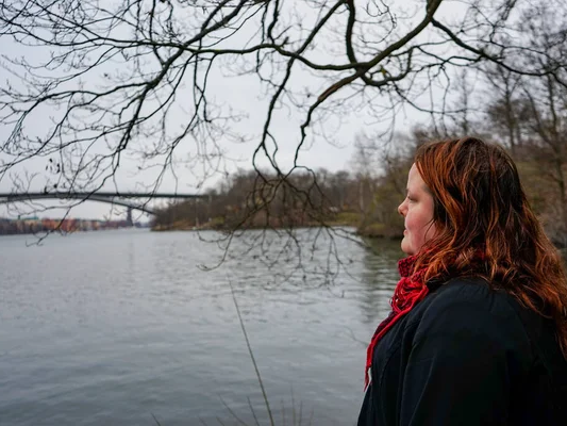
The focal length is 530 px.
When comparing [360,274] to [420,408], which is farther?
[360,274]

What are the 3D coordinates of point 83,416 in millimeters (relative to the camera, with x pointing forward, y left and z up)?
(7264, 2755, -2807)

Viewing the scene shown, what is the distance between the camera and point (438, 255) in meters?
1.27

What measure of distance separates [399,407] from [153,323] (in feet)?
39.3

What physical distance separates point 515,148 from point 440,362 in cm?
2339

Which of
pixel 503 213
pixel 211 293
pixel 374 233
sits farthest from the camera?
pixel 374 233

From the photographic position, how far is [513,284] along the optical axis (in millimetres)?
1208

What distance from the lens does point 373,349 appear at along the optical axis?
1.39 meters

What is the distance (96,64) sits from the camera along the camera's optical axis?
3555 millimetres

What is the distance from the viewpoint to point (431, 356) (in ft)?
3.60

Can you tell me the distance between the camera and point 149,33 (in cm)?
371

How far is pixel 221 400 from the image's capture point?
24.9 feet

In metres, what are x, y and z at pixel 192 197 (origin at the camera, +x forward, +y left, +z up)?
(4.70, 0.82, 0.14)

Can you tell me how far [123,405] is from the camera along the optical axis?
760 centimetres

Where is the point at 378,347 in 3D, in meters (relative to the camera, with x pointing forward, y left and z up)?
(1.35, -0.24, -0.35)

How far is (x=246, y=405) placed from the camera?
295 inches

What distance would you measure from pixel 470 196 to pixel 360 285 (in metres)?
15.4

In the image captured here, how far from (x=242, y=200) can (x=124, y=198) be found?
185 cm

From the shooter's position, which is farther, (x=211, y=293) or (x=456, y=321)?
(x=211, y=293)

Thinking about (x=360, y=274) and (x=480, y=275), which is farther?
(x=360, y=274)

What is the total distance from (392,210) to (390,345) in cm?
2734

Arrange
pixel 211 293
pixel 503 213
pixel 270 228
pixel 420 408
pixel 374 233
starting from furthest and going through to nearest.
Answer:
1. pixel 374 233
2. pixel 211 293
3. pixel 270 228
4. pixel 503 213
5. pixel 420 408

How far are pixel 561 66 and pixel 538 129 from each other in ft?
49.4
